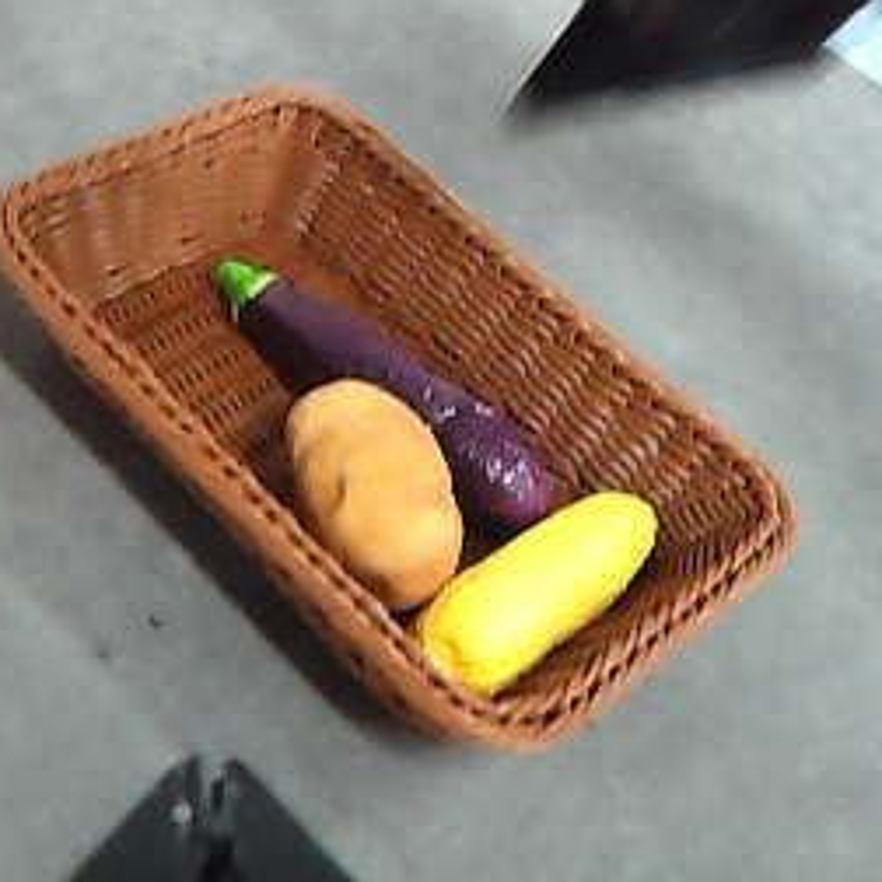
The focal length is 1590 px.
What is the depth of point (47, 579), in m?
0.57
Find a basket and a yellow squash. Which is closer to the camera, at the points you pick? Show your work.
Basket: at (278, 176), depth ~ 70.9 cm
Yellow squash: at (551, 579), depth ~ 55.5 cm
Comparison: 55.5 < 70.9
Closer to the camera: yellow squash
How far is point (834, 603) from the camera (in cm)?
66.3
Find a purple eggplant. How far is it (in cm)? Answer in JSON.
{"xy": [316, 341], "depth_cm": 64.7}
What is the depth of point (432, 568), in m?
0.56
